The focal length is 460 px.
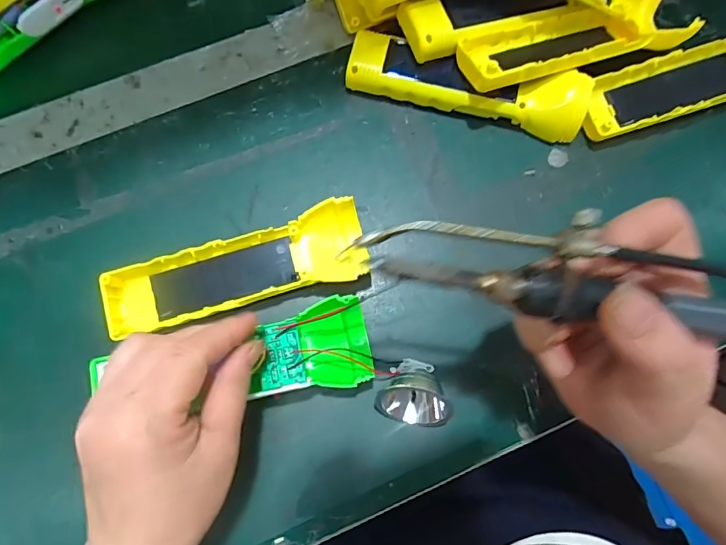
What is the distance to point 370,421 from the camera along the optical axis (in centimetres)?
28.1

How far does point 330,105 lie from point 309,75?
29 mm

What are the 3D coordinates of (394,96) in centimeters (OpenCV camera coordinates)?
(2.2, -12.4, 32.5)

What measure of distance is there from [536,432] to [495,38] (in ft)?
0.855

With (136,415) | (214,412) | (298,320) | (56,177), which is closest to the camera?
(136,415)

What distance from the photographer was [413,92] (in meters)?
0.321

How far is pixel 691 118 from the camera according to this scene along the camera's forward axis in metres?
0.338

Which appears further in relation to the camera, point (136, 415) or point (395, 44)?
point (395, 44)

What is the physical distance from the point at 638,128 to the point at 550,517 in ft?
1.027

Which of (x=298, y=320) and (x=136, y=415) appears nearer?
(x=136, y=415)

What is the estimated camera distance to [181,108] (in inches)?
13.02

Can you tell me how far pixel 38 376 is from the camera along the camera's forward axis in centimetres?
28.5

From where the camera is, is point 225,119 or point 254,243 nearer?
point 254,243

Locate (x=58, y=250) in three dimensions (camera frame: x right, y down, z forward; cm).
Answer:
(-20.3, -1.5, 30.4)

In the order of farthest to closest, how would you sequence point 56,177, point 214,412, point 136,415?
point 56,177, point 214,412, point 136,415

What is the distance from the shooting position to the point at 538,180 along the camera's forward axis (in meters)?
0.323

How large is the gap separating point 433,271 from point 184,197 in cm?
21.5

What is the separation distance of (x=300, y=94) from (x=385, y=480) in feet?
0.874

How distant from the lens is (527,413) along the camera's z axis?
286 millimetres

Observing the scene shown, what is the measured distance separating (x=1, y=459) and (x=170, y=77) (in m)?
0.273

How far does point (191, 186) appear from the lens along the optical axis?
0.316 m

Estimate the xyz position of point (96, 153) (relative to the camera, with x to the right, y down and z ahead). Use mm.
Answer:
(-188, -83, 322)

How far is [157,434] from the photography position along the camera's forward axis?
7.35 inches
